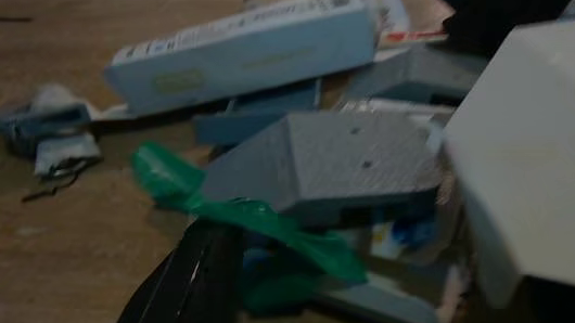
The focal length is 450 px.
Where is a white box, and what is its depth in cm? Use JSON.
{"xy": [319, 34], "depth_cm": 20.9}
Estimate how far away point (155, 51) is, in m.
0.206
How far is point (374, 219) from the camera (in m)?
0.126
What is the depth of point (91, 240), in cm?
17.0
